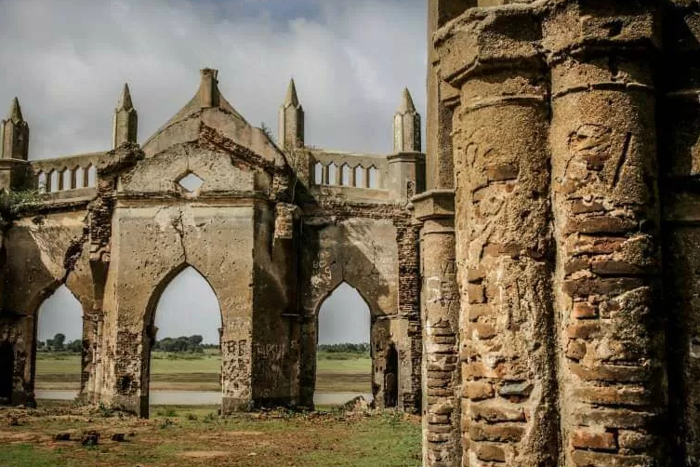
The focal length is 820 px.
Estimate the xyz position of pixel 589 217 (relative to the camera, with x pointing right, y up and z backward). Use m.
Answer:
(1.00, 0.07, -3.45)

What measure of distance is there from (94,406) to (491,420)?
1765 centimetres

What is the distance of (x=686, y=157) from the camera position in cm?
362

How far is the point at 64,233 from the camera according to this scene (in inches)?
860

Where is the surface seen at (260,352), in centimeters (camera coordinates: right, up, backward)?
(-207, -275, -1909)

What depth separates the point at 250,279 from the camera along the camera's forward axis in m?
19.2

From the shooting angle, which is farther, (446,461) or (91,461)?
(91,461)

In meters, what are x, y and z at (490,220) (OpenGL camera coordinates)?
(0.63, 0.06, -3.70)

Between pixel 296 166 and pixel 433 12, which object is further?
pixel 296 166

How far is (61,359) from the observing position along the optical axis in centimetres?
6119

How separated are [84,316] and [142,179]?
13.3 feet

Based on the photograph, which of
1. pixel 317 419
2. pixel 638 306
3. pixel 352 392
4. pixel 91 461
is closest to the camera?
pixel 638 306

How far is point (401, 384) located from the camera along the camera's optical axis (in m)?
20.1

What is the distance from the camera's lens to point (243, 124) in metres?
20.4

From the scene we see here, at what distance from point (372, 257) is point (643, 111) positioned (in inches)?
700

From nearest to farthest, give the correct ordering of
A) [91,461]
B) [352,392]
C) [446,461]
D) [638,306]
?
[638,306]
[446,461]
[91,461]
[352,392]

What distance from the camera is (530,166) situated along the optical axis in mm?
3676

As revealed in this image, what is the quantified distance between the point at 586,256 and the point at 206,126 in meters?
17.5

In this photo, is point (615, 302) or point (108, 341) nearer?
point (615, 302)

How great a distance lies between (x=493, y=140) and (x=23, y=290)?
20465mm

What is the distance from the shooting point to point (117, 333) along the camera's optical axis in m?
19.1

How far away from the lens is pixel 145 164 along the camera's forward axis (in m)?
20.0

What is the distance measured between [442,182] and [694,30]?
3307 mm
